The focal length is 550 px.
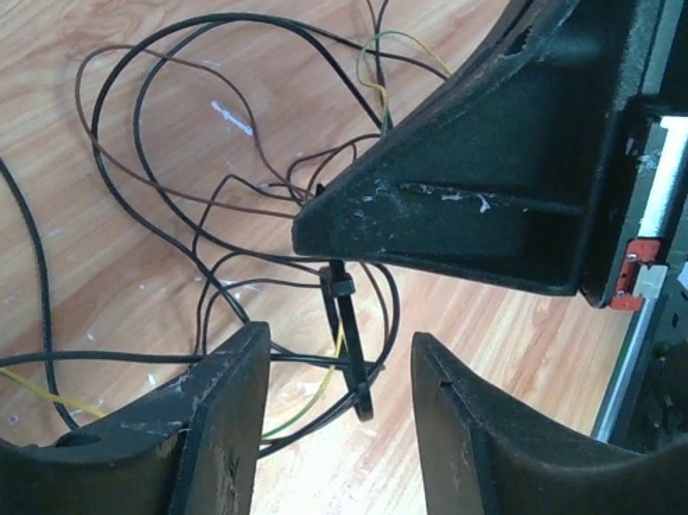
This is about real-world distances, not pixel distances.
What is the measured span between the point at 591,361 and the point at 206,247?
279mm

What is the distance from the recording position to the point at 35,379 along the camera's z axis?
20.0 centimetres

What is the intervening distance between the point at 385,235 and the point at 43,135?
0.543 ft

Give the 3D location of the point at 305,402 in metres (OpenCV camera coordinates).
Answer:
(-0.018, 0.069, 0.255)

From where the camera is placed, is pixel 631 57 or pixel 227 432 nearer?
pixel 227 432

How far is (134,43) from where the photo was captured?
270 mm

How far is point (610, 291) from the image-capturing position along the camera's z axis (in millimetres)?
137

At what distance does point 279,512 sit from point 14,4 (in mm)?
255

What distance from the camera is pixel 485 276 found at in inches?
6.02

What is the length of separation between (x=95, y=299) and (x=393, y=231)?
0.135 meters

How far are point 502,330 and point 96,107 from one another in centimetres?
25.7

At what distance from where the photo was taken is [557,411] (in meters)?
0.345

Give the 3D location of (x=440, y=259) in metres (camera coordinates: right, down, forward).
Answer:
(0.028, 0.001, 0.157)

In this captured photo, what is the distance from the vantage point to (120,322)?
0.732 feet

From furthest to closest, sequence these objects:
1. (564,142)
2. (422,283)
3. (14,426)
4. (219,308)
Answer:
(422,283), (219,308), (14,426), (564,142)

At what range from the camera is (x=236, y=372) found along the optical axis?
10.8cm

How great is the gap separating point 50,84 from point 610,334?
389mm

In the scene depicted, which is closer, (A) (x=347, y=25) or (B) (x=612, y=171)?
(B) (x=612, y=171)

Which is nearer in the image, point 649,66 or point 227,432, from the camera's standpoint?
point 227,432

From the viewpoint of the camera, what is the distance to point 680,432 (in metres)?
0.376

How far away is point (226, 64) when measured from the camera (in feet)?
0.972

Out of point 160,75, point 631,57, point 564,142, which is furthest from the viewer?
point 160,75

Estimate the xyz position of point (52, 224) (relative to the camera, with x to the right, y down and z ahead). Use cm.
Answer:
(-12.0, -1.3, 22.2)
